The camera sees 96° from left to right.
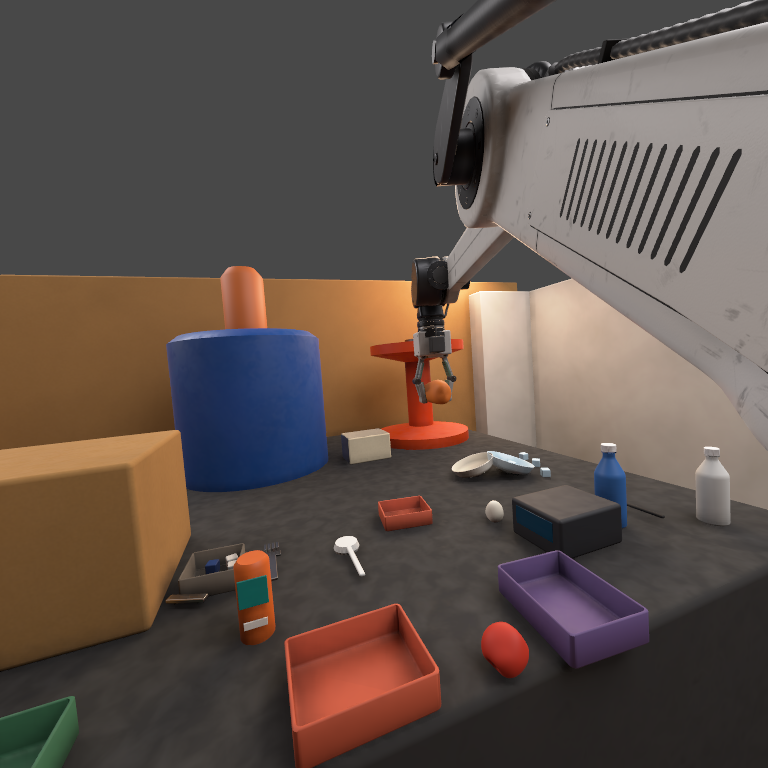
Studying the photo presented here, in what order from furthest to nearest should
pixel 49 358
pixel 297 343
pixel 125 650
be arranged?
pixel 49 358, pixel 297 343, pixel 125 650

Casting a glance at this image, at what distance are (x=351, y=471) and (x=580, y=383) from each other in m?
1.634

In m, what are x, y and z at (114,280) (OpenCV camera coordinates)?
(-1.416, -0.544, 1.813)

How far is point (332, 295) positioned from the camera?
220.2 cm

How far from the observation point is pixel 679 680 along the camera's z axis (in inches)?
22.48

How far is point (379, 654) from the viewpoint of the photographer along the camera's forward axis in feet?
1.687

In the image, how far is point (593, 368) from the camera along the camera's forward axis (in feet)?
6.937

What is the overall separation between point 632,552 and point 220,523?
3.461 ft

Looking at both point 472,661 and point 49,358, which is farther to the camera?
point 49,358

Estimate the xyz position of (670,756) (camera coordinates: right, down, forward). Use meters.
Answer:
(0.472, 0.614, 0.569)

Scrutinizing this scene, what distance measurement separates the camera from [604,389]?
6.753ft

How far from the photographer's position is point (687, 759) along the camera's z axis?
1.917 feet

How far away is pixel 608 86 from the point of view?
0.141 meters

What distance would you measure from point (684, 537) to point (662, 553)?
107 millimetres

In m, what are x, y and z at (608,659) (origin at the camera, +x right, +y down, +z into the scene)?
(0.334, 0.410, 0.513)

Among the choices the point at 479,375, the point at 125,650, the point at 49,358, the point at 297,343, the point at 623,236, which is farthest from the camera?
the point at 479,375

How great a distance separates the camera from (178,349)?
4.304 feet

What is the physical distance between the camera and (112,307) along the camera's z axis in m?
1.813

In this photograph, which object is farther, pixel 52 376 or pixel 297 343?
pixel 52 376

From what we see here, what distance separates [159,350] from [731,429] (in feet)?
9.205

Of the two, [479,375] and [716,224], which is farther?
[479,375]

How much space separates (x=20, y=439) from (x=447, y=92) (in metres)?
2.394

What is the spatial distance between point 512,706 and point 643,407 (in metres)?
1.886
